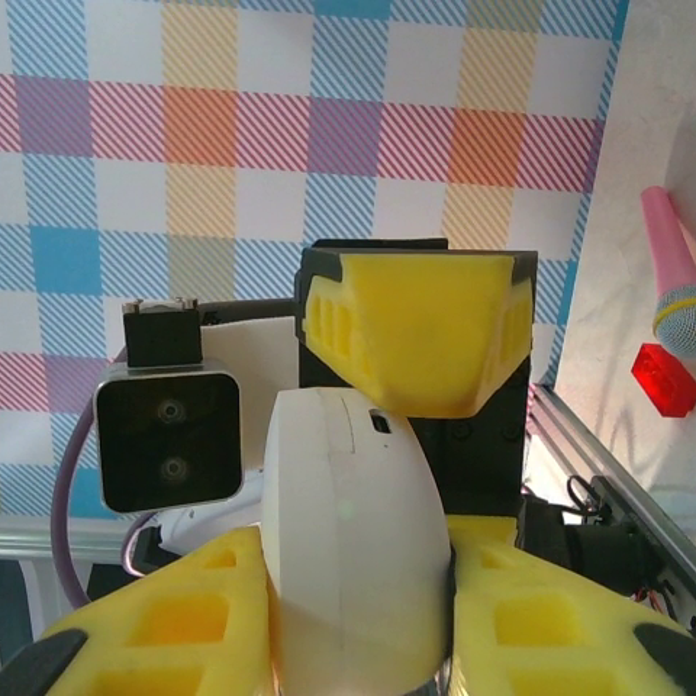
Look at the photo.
<question>The pink toy microphone at pixel column 682, row 290 within 10 in of the fingers' ends? Return a boolean.</question>
<answer>false</answer>
<question>Robot, how far up or down in your own frame do you need to shift to line up with the charging case at pixel column 353, row 508?</question>
<answer>up 0.7 in</answer>
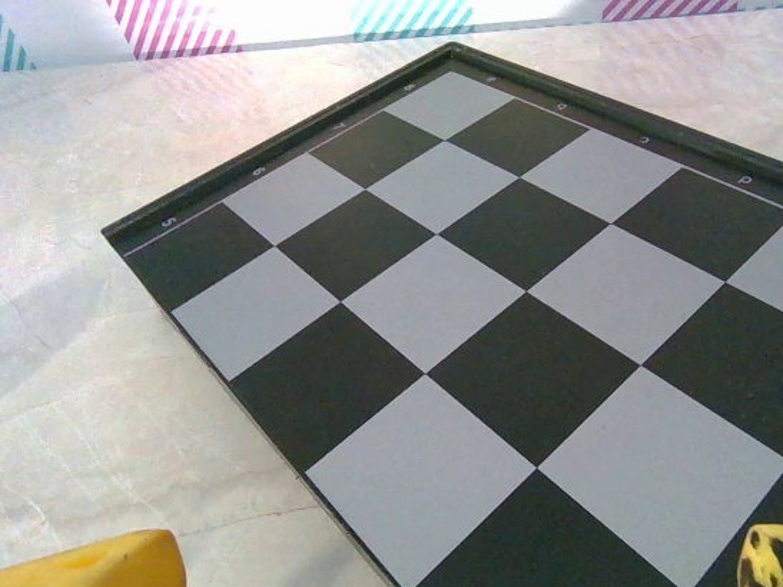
<question>The black-and-white chessboard at pixel column 573, row 330 within 2 in of the fingers' ends? Return a boolean.</question>
<answer>false</answer>
